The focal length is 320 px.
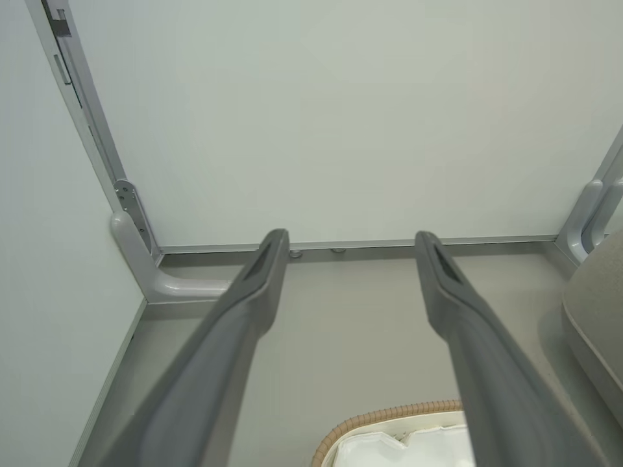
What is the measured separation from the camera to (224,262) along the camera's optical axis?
0.760 m

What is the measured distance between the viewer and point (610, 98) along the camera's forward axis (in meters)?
0.516

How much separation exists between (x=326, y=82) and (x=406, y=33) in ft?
0.458

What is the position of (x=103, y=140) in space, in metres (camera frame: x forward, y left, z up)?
(0.533, 0.335, 0.151)

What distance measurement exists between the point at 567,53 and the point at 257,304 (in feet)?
2.193

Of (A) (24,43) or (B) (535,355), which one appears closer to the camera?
(A) (24,43)

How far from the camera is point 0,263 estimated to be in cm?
30.9

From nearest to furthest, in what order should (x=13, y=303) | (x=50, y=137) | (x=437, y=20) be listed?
(x=13, y=303) → (x=50, y=137) → (x=437, y=20)

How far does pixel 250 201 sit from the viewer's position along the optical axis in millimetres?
627

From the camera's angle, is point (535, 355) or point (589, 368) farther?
point (535, 355)

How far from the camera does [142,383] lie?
1.806 feet

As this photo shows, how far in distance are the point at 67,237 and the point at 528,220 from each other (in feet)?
2.789

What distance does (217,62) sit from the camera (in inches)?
18.53

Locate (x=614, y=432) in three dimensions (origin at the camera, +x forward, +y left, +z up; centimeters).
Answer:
(45.0, -48.5, -32.4)

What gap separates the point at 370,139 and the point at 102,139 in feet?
1.457

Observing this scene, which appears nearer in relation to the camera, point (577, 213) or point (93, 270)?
point (93, 270)

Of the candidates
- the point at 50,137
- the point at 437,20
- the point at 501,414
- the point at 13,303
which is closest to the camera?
the point at 501,414

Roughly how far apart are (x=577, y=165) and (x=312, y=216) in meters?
0.570

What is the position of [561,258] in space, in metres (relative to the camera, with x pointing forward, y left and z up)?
(0.736, -0.630, -0.064)

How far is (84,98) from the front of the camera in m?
0.486

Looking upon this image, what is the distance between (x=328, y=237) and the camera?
69.4 cm

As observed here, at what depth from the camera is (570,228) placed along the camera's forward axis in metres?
0.694

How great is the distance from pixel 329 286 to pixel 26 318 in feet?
1.632
